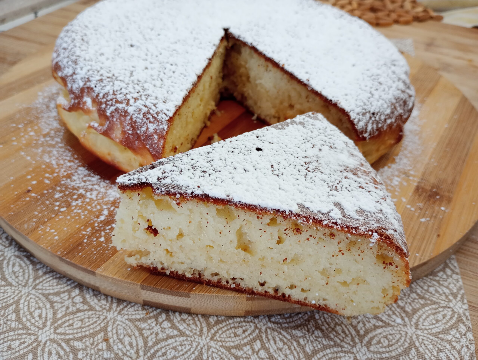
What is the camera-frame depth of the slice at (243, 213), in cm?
16.6
